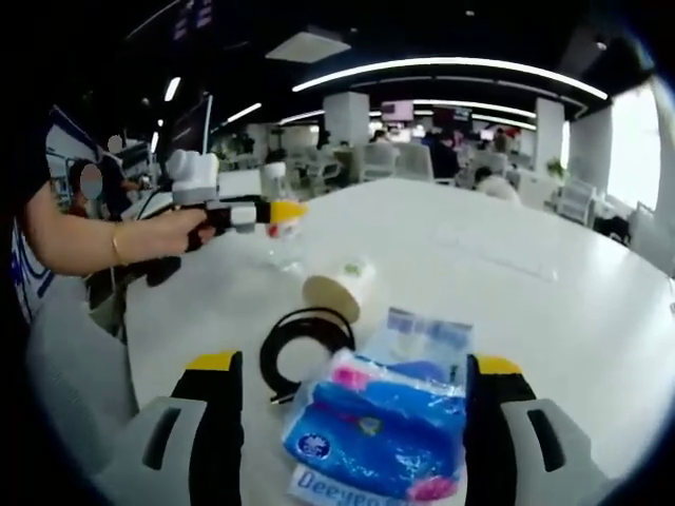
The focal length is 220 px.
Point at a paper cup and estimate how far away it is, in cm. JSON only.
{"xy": [341, 287], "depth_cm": 23.3}
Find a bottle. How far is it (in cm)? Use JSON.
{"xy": [285, 234], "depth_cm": 33.3}
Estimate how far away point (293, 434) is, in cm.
11.0
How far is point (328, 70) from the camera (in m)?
3.456
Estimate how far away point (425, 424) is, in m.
0.113
